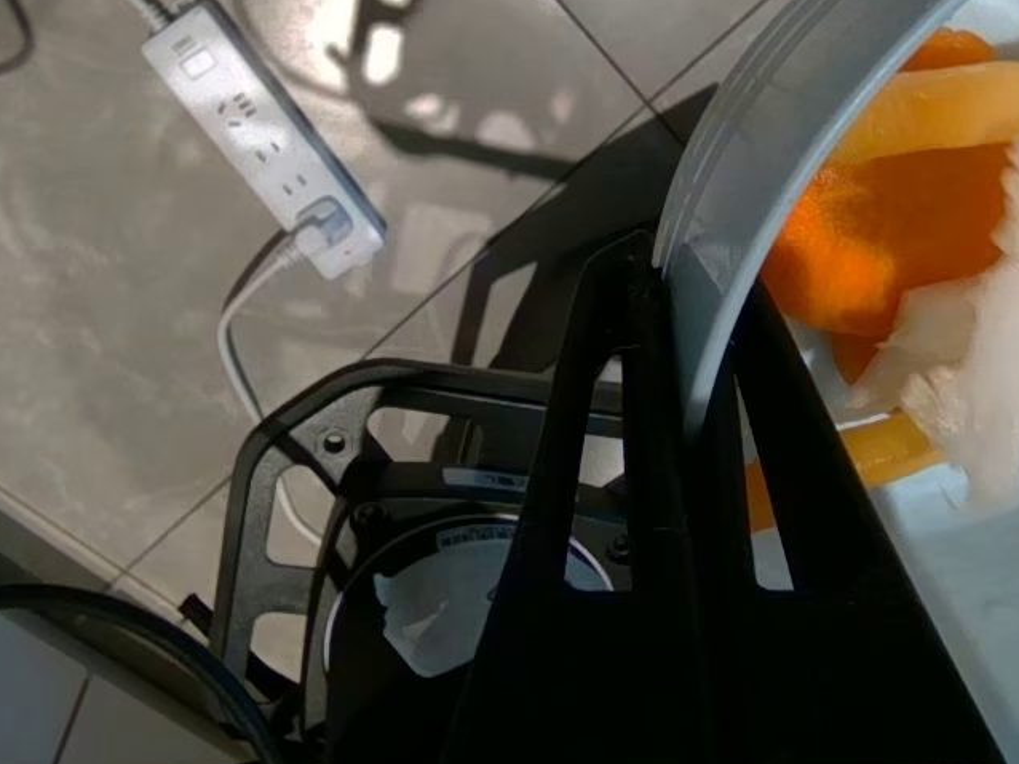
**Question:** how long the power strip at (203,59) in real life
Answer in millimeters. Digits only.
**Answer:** 210

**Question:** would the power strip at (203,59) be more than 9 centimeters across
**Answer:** No

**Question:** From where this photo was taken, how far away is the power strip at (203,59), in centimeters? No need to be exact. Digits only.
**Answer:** 71

